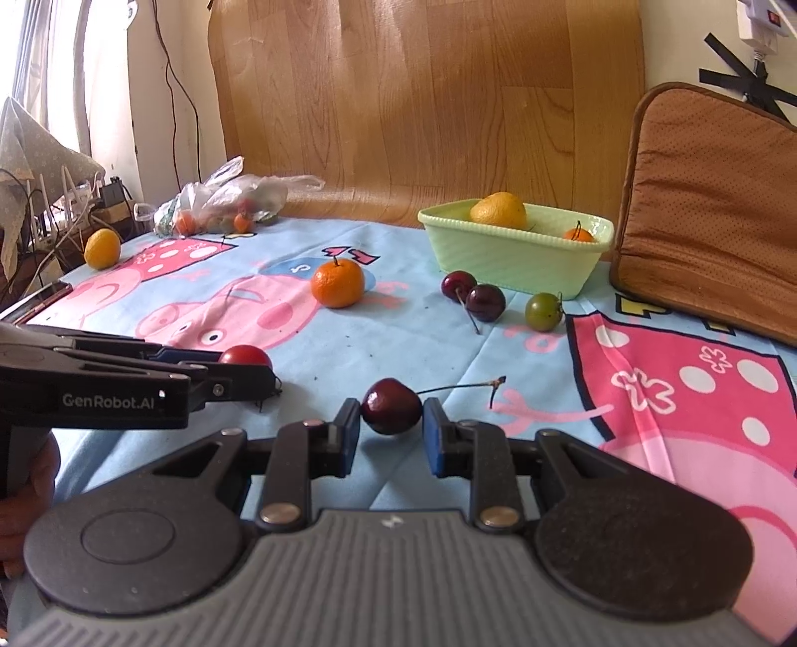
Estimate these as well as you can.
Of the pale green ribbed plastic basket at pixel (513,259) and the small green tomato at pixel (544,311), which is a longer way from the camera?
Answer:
The pale green ribbed plastic basket
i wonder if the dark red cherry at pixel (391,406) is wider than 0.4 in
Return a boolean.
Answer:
True
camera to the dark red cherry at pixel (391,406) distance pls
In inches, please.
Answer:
5.6 in
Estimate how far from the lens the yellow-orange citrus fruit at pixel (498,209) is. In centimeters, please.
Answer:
36.1 cm
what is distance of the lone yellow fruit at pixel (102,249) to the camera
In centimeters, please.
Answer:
43.4 cm
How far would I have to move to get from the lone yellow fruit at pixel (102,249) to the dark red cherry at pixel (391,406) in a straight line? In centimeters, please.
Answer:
54.8 cm
